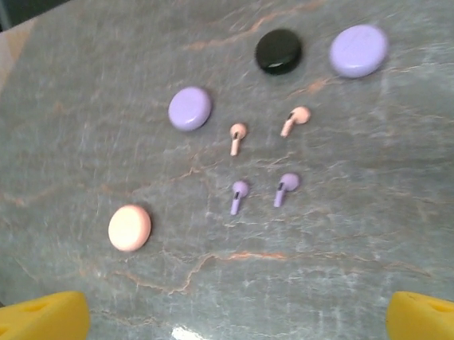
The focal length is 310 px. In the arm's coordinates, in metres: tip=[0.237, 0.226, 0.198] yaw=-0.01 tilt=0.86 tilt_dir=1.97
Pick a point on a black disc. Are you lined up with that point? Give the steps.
Black disc: at (279, 48)
Where the gripper would land if it went straight down: (330, 296)
Gap right in the image ≈ -0.024 m
Gap up in the image ≈ 0.235 m
Image right, in the arm's axes = (cos(yaw), sin(yaw)) = (cos(-0.01), sin(-0.01)) = (1.000, -0.010)
Image up, in the arm's axes = (-sin(yaw), cos(yaw)) = (0.010, 1.000)
Move = gap right × image right + gap up × image up = -0.024 × (1.000, -0.010) + 0.235 × (0.010, 1.000) = (-0.022, 0.235) m
New position = tip + move = (0.237, 0.226) + (-0.022, 0.235) = (0.215, 0.461) m
Length of the move = √((-0.022)² + 0.235²) = 0.236 m
Lined up (within 0.02 m)? 0.236 ≥ 0.02, so no
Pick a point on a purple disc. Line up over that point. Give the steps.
Purple disc: at (358, 49)
Where the gripper would land if it went straight down: (330, 296)
Gap right in the image ≈ 0.047 m
Gap up in the image ≈ 0.207 m
Image right, in the arm's axes = (cos(yaw), sin(yaw)) = (cos(-0.01), sin(-0.01)) = (1.000, -0.010)
Image up, in the arm's axes = (-sin(yaw), cos(yaw)) = (0.010, 1.000)
Move = gap right × image right + gap up × image up = 0.047 × (1.000, -0.010) + 0.207 × (0.010, 1.000) = (0.049, 0.207) m
New position = tip + move = (0.237, 0.226) + (0.049, 0.207) = (0.286, 0.433) m
Length of the move = √(0.049² + 0.207²) = 0.213 m
Lined up already (within 0.02 m)? 0.213 ≥ 0.02, so no
